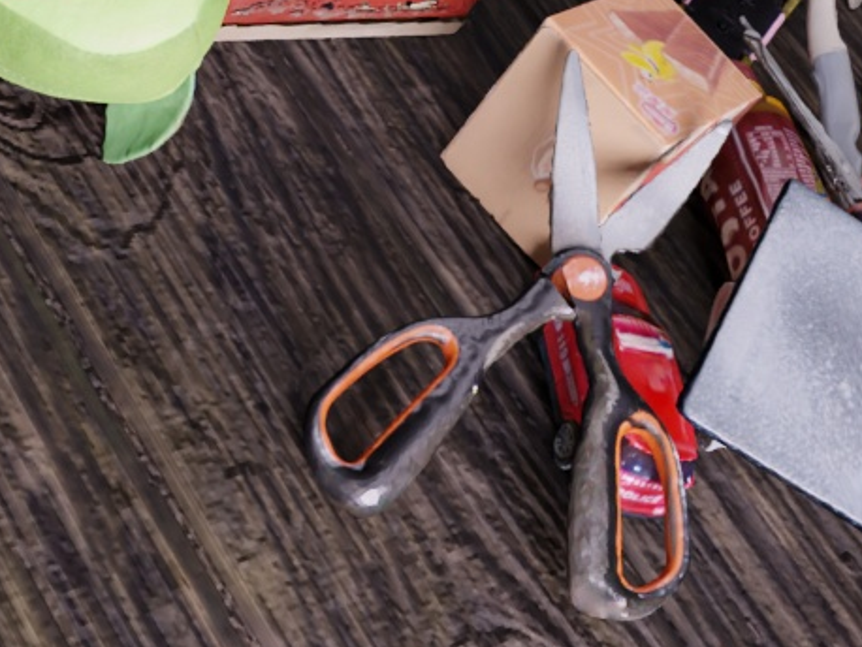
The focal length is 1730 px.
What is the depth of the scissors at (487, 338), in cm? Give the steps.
Opposite edges: (570, 55), (365, 511)
Actual span across the line of sight ≈ 18.8 cm
Span in the image = sqrt((570 - 365)^2 + (511 - 55)^2) = 500 px
Depth = focal length * actual span / span in the image = 1730 * 18.8 / 500 = 65.0 cm
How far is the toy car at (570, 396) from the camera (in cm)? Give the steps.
Opposite edges: (613, 272), (662, 507)
Actual span across the line of sight ≈ 9.8 cm
Span in the image = sqrt((662 - 613)^2 + (507 - 272)^2) = 240 px
Depth = focal length * actual span / span in the image = 1730 * 9.8 / 240 = 70.6 cm
